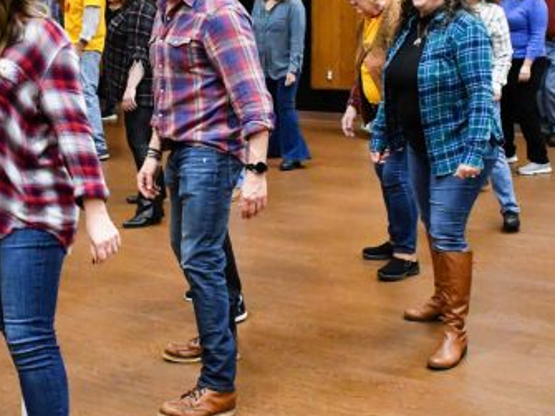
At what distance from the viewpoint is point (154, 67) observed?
3672 mm

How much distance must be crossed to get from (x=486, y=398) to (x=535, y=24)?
5.58 metres

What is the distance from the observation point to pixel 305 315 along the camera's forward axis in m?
4.85

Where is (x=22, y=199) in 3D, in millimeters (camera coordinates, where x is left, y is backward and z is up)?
(614, -2725, 20)

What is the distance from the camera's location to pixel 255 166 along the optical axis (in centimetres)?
341

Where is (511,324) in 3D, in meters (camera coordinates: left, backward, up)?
(-0.97, -4.69, -0.48)

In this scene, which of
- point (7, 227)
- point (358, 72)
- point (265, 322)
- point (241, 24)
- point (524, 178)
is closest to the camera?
point (7, 227)

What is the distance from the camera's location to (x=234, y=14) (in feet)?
11.5

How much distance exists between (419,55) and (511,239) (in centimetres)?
241

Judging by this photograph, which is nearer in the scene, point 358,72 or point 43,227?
point 43,227

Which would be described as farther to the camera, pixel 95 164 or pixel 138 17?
pixel 138 17

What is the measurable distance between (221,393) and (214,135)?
0.83 m

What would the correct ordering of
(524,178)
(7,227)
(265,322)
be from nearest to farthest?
(7,227)
(265,322)
(524,178)

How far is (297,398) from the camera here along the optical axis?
12.6ft

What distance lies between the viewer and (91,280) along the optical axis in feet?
17.9

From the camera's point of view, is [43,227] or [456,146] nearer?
[43,227]

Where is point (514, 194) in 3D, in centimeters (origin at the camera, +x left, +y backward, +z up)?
(-149, -706, 8)

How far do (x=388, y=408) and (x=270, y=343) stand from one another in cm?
84

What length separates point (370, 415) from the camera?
12.1ft

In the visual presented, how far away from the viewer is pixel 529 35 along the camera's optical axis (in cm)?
884

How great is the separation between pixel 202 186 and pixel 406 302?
180 centimetres

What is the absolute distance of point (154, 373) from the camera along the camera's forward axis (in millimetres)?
4140

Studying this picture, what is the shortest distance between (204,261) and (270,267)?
7.16 ft
